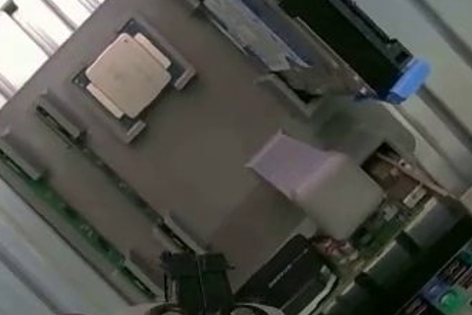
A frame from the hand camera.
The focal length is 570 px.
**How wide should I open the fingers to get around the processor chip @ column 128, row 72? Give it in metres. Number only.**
0.043

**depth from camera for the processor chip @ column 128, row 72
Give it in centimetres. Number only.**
35.4

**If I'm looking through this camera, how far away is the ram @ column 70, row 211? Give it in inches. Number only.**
14.0

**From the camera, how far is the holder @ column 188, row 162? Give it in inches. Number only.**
14.6

